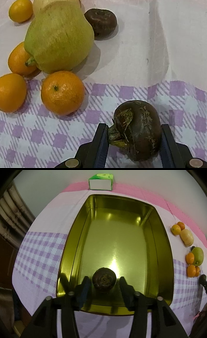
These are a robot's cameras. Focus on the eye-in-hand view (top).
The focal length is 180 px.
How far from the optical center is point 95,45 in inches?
7.51

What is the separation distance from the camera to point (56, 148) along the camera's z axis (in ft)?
0.481

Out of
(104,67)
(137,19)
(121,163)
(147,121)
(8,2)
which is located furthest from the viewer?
(8,2)

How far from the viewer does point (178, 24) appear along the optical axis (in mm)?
172

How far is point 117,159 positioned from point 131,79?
0.072 meters

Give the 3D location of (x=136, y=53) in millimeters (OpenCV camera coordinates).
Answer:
(32, -31, 175)

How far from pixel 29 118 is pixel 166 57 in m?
0.141

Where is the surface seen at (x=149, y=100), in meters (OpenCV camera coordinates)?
(0.038, 0.014, 0.147)

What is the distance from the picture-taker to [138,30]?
0.188 m

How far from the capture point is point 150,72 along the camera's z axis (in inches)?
6.28

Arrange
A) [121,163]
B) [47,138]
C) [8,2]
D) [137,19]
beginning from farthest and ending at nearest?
1. [8,2]
2. [137,19]
3. [47,138]
4. [121,163]

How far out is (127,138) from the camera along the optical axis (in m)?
0.099

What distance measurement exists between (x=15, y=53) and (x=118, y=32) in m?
0.113

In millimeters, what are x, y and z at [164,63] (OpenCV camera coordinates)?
(52, -18, 146)

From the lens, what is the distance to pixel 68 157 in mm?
141

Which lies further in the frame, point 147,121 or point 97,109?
point 97,109

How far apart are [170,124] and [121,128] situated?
0.041m

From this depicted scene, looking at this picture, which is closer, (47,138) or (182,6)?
(47,138)

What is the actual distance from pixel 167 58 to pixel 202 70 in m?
0.039

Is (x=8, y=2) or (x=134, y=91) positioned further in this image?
(x=8, y=2)

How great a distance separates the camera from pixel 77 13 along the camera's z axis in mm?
137

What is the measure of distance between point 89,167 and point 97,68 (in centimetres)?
11.2

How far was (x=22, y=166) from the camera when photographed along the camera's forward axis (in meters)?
0.144
